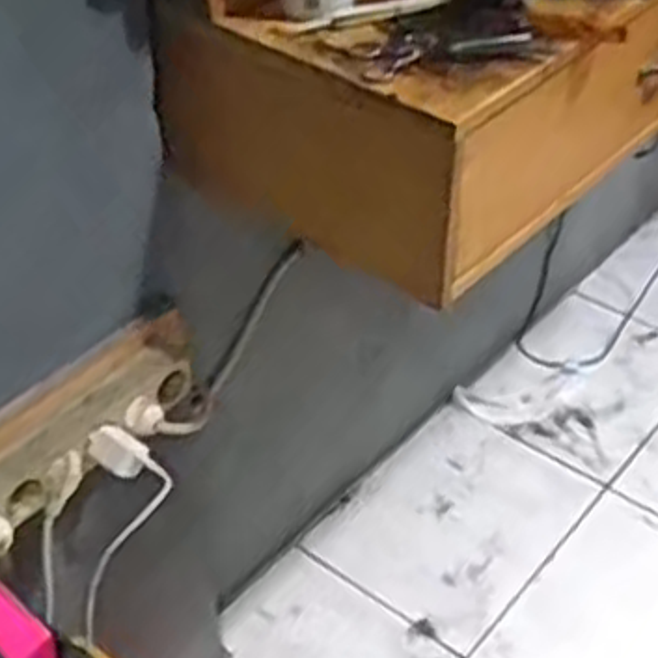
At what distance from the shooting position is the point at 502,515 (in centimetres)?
169.8

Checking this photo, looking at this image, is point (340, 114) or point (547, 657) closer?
point (340, 114)

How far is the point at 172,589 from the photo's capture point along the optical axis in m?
1.55

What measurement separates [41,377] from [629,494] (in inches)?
42.26

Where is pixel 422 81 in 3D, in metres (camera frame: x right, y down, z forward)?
(0.073, -0.194, 0.876)

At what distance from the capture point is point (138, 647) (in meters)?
1.54

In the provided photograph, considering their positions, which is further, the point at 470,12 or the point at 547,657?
the point at 547,657

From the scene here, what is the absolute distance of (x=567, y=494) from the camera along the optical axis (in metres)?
1.73

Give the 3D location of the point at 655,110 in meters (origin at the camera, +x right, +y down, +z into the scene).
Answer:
(0.314, -0.210, 1.082)

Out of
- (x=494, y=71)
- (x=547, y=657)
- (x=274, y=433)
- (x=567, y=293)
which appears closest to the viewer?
(x=494, y=71)

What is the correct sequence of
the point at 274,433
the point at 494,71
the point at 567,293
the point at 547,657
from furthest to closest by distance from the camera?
the point at 567,293
the point at 274,433
the point at 547,657
the point at 494,71

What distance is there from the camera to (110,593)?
1.53 m

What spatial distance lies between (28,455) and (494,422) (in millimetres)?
1006

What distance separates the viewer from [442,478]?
174.9 centimetres

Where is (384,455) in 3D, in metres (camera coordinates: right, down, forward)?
(0.087, 0.196, 1.764)

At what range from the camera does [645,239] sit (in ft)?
7.10

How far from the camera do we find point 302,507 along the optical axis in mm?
1675

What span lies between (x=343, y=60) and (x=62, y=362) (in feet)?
1.18

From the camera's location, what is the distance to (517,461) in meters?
1.79

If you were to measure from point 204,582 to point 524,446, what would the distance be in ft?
1.86

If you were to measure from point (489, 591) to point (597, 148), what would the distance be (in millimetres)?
759

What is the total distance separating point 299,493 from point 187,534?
0.18m

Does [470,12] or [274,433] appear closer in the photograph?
[470,12]
